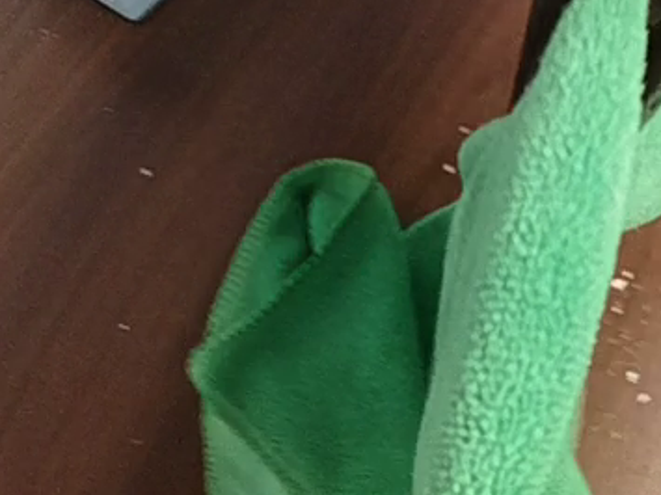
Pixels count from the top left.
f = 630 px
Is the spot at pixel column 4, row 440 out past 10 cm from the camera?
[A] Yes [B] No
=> A
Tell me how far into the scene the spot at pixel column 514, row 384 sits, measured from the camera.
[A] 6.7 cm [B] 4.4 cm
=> A
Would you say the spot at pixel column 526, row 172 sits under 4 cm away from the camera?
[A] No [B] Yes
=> A
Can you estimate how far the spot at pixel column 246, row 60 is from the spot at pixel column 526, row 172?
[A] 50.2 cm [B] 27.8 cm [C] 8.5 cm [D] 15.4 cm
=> B
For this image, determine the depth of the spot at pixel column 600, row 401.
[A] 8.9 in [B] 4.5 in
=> A
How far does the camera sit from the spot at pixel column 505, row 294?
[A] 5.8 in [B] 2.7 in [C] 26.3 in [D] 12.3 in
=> B
